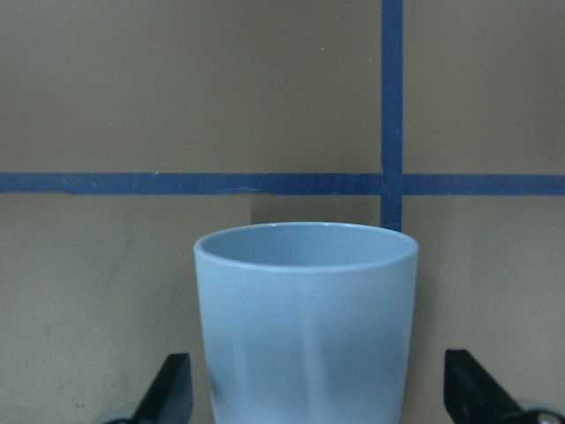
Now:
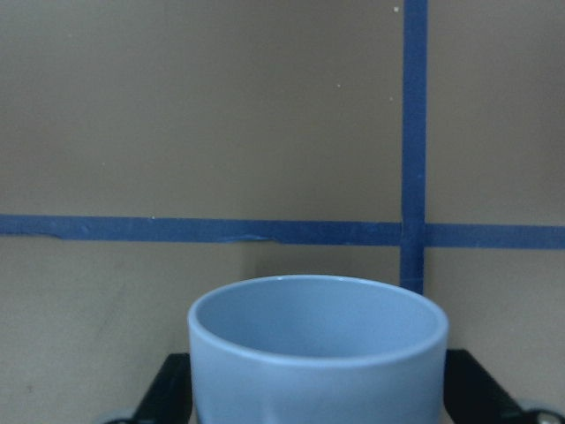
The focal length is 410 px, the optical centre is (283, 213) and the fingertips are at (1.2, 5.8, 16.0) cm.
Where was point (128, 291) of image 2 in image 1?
[135, 240]
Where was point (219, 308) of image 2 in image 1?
[220, 246]
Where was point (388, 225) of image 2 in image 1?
[370, 176]
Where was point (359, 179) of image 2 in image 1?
[343, 135]
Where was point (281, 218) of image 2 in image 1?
[273, 171]
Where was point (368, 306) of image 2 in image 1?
[352, 246]
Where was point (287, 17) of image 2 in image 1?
out of view
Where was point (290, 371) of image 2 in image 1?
[283, 277]
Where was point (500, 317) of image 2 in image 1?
[470, 256]
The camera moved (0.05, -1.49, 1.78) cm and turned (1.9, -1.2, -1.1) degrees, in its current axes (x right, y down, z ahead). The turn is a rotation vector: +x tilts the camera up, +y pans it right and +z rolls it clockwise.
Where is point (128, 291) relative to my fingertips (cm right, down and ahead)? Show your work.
Match in image 1: (135, 240)
Lens distortion: small
Corrected for the turn = (135, 240) rotated by (-1.9, 1.2, 1.1) degrees = (144, 251)
Parallax in y = 251 - 291 = -40 px
Pixels from centre = 251 - 213 = 38 px
Depth = (focal length * move down - pixels from centre * move ahead) / parallax = (410 * (-1.49) - 38 * 1.78) / (-40) = (-610.9 - 67.64) / (-40) = -678.54 / (-40) = 17.0 cm
Right of the camera = (x - centre x) * depth / focal length = (128 - 283) * 17.0 / 410 = -6.4 cm
Down from the camera = (y - centre y) * depth / focal length = (291 - 213) * 17.0 / 410 = 3.2 cm
Offset = (right, down, depth) - fingertips = (-6.4, 3.2, 17.0) - (1.2, 5.8, 16.0) = (-7.6, -2.6, 1.0) cm
Between the fingers? no
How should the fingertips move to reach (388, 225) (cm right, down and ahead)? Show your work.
Match in image 1: (370, 176)
Lens distortion: small
Corrected for the turn = (370, 176) rotated by (-1.9, 1.2, 1.1) degrees = (379, 191)
Parallax in y = 191 - 225 = -34 px
Pixels from centre = 191 - 213 = -22 px
Depth = (focal length * move down - pixels from centre * move ahead) / parallax = (410 * (-1.49) - (-22) * 1.78) / (-34) = (-610.9 - (-39.16)) / (-34) = -571.74 / (-34) = 16.8 cm
Right of the camera = (x - centre x) * depth / focal length = (388 - 283) * 16.8 / 410 = 4.3 cm
Down from the camera = (y - centre y) * depth / focal length = (225 - 213) * 16.8 / 410 = 0.5 cm
Offset = (right, down, depth) - fingertips = (4.3, 0.5, 16.8) - (1.2, 5.8, 16.0) = (3.1, -5.3, 0.8) cm
Between the fingers? no
